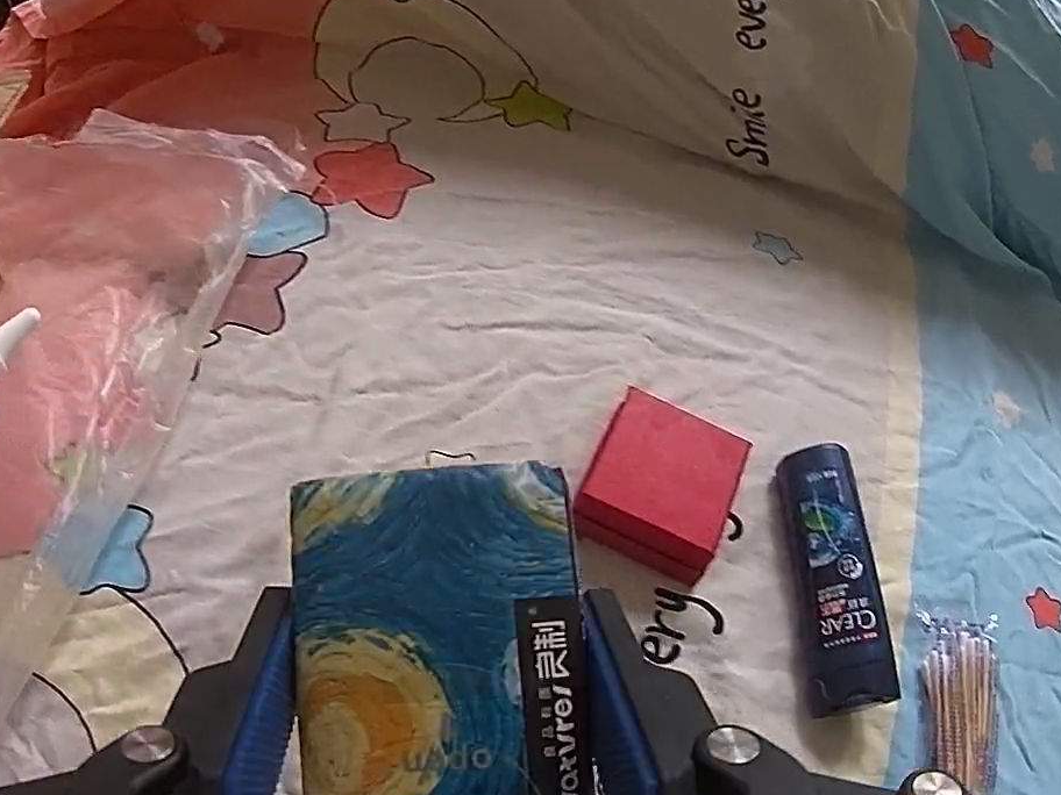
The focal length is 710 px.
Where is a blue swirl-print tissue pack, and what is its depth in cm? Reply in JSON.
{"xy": [429, 668], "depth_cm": 9.9}
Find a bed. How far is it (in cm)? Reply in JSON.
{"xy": [434, 312], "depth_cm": 40.3}
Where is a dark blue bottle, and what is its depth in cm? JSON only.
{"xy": [833, 581], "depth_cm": 29.1}
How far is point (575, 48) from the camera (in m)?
0.446
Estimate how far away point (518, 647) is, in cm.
10.0
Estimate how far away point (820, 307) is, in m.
0.413
